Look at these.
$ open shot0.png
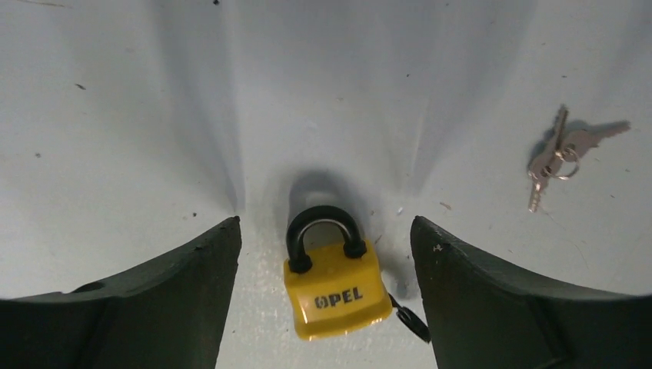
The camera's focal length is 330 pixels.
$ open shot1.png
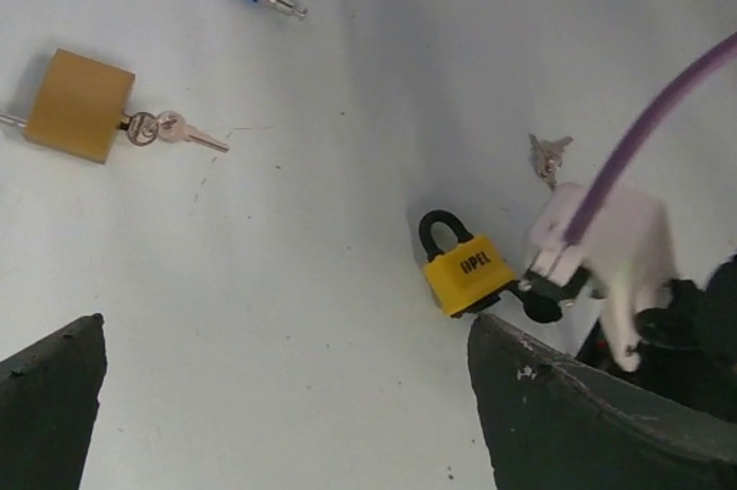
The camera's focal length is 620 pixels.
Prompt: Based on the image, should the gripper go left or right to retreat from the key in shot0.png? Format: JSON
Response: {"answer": "left"}

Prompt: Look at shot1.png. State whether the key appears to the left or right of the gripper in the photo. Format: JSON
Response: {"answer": "left"}

